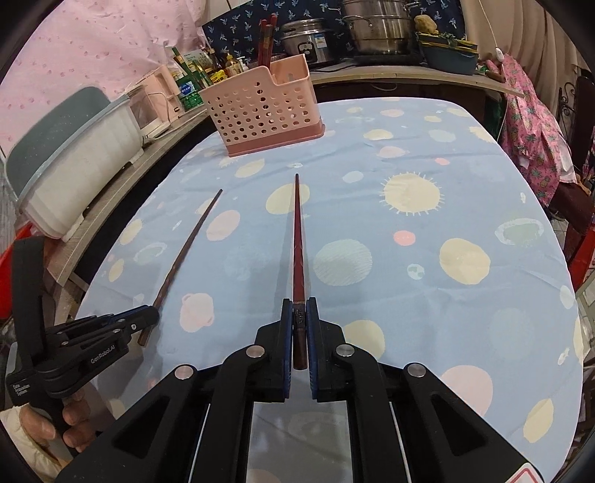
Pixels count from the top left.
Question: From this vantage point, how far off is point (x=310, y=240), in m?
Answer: ~0.212 meters

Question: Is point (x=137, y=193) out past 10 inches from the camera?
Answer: Yep

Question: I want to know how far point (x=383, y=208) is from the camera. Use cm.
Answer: ~21.1 centimeters

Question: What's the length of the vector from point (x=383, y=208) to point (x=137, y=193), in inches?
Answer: ~20.9 inches

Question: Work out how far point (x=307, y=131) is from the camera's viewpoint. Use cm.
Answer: ~34.6 centimeters

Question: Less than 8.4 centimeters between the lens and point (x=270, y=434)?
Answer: Nope

